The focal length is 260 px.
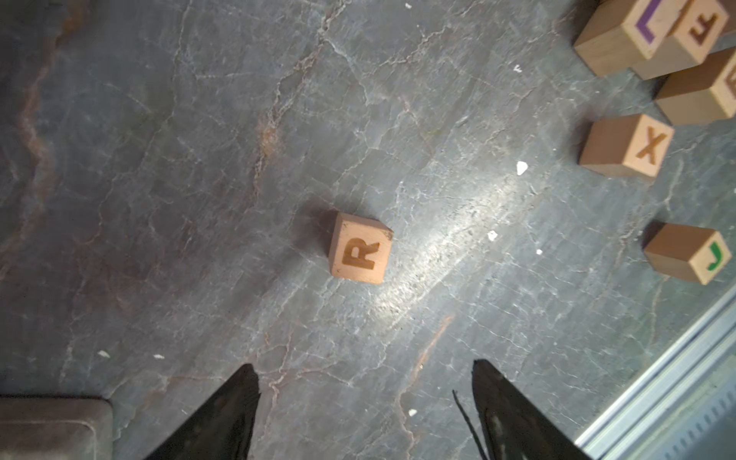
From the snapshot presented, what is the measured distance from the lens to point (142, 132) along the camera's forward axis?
0.139m

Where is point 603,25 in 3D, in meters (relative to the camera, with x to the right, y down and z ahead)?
(0.146, -0.116, 0.157)

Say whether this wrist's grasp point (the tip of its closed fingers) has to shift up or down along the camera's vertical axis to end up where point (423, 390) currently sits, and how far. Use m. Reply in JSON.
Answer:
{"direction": "down", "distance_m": 0.070}

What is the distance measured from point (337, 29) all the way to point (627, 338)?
0.338 m

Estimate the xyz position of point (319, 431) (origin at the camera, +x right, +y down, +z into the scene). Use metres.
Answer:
(-0.035, 0.144, 0.194)

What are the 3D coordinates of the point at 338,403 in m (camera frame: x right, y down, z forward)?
(-0.020, 0.122, 0.193)

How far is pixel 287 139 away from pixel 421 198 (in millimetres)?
92

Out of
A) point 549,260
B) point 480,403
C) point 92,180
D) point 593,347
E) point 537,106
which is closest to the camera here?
point 480,403

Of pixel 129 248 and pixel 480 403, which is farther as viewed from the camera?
pixel 129 248

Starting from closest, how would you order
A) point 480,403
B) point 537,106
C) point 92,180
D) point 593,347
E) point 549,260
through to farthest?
point 480,403 → point 92,180 → point 537,106 → point 549,260 → point 593,347

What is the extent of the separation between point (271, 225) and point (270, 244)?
1.2 cm

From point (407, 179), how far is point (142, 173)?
0.505 ft

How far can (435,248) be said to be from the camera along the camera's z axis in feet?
0.603

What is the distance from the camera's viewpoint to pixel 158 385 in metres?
0.166

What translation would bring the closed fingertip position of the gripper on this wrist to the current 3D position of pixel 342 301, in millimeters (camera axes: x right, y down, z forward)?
(-16, -3, 83)

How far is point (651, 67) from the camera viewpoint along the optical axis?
176mm

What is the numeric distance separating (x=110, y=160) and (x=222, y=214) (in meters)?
0.060

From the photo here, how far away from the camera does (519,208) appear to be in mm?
190

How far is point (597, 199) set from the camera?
20.1 centimetres

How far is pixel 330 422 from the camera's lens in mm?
195

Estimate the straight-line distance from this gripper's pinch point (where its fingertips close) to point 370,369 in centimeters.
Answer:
10.9

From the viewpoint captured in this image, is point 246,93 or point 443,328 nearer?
point 246,93

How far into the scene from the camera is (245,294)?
16.5cm

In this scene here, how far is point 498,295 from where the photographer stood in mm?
201

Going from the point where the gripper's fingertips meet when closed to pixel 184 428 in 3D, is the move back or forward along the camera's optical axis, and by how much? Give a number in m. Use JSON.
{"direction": "back", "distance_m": 0.029}

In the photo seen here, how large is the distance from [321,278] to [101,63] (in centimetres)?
15.7

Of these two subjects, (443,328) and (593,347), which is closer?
(443,328)
